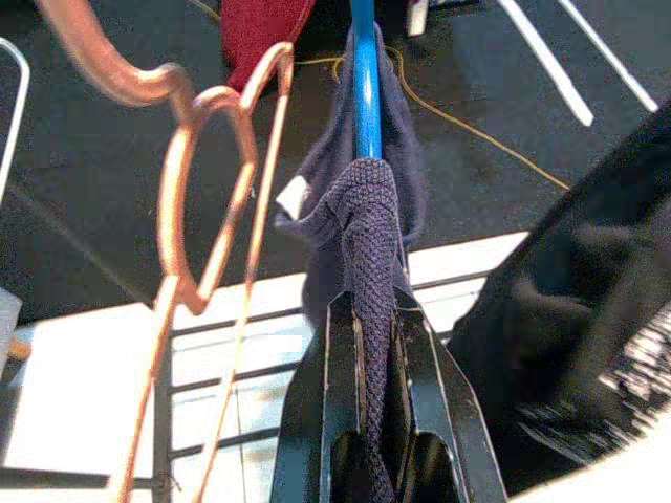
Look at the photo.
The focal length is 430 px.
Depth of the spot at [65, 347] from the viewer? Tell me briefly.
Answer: Approximately 847 millimeters.
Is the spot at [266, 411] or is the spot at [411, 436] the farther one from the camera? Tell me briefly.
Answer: The spot at [266, 411], by depth.
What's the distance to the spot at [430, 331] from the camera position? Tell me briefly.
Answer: It's 80 millimeters away.
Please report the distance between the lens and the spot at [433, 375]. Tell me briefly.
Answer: Roughly 72 millimeters from the viewpoint.
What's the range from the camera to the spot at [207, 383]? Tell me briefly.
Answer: About 792 millimeters.
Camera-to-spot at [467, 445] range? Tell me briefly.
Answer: About 64 millimeters from the camera.
